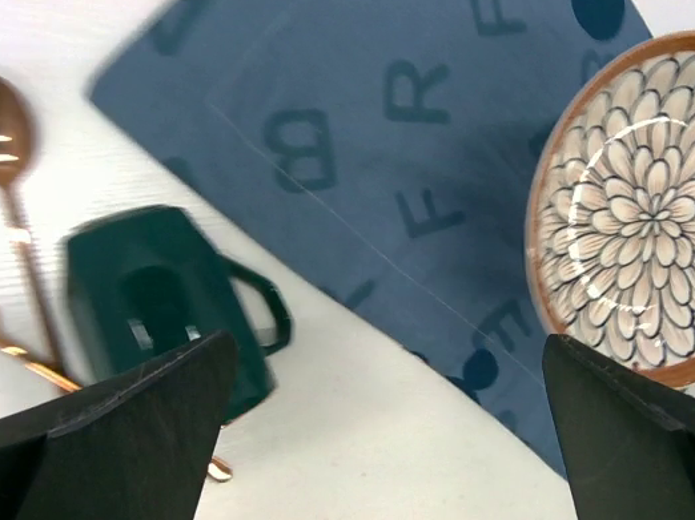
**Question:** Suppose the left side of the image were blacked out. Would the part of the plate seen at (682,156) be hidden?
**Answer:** no

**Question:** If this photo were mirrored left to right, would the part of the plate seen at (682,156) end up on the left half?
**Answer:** yes

